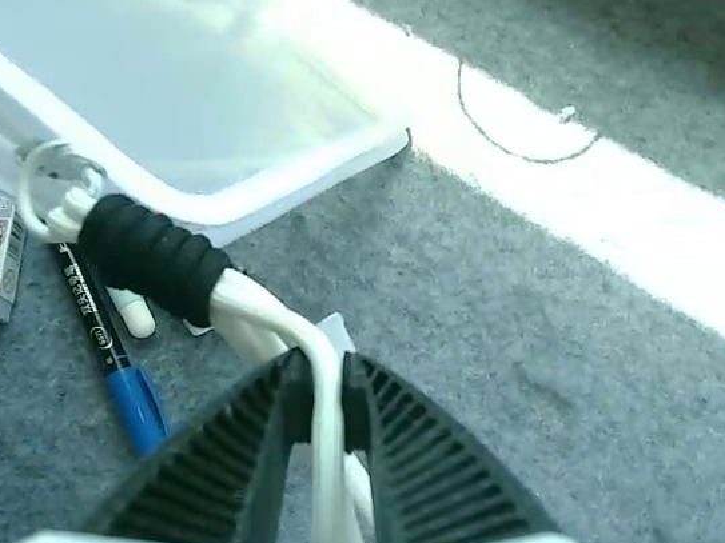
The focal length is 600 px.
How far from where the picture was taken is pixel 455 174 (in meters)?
0.322

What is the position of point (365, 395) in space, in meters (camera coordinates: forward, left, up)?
(0.115, -0.001, -0.024)

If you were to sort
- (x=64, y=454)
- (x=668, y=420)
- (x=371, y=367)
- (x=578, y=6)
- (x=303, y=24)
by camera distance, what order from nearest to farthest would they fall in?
(x=371, y=367) < (x=64, y=454) < (x=668, y=420) < (x=303, y=24) < (x=578, y=6)

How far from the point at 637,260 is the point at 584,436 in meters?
0.102

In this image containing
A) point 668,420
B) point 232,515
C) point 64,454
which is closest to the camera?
point 232,515

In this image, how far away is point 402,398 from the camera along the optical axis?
11.3 cm

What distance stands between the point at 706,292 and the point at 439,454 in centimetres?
28.9

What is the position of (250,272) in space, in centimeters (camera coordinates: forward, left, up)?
(28.5, 5.3, -0.1)

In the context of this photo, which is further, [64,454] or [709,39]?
[709,39]

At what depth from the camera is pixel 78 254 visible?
0.265 m

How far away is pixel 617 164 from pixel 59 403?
0.309 metres

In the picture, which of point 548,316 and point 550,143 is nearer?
point 548,316

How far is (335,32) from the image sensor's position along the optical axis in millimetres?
336

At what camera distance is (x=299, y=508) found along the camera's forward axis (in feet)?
0.844

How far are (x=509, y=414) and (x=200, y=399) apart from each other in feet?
0.463

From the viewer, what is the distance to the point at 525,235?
31.8 cm

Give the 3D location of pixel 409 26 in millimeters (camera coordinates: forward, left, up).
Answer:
(347, -27, 143)

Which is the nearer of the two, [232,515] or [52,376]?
[232,515]

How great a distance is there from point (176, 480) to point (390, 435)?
0.035 m

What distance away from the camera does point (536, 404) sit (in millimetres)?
289

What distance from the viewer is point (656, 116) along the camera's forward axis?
1.181 feet

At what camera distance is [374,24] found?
13.51 inches

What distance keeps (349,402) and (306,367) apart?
11mm
